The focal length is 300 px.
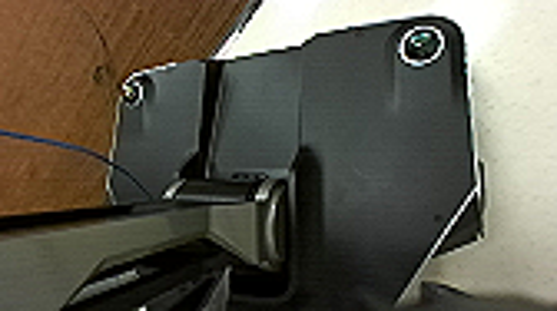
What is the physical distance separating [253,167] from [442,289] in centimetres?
41.1

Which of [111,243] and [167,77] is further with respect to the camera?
[167,77]

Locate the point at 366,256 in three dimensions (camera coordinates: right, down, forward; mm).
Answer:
(114, 131, 387)

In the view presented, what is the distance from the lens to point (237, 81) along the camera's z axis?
579 mm

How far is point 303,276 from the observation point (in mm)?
402

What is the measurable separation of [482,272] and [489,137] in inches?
10.70

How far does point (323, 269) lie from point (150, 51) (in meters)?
0.895

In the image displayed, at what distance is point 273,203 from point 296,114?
18.6 cm

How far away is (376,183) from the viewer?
0.404 meters

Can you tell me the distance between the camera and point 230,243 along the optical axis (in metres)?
0.328

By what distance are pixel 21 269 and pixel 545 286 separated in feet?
2.512

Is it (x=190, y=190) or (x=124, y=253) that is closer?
(x=124, y=253)

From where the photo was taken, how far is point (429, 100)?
0.400 m

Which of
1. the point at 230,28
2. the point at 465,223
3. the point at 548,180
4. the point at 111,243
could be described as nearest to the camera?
the point at 111,243

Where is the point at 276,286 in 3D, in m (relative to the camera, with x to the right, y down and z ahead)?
(-0.001, 0.175, 0.398)

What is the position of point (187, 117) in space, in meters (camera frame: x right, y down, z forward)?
(-0.172, -0.073, 0.571)

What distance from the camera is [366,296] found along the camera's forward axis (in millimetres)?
371

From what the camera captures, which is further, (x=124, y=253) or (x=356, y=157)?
(x=356, y=157)

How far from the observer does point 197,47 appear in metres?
0.926

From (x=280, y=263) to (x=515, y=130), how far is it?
48.0cm

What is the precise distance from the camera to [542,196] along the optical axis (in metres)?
0.523

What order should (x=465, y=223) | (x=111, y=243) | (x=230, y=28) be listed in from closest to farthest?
(x=111, y=243)
(x=465, y=223)
(x=230, y=28)

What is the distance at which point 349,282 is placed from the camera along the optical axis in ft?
1.259
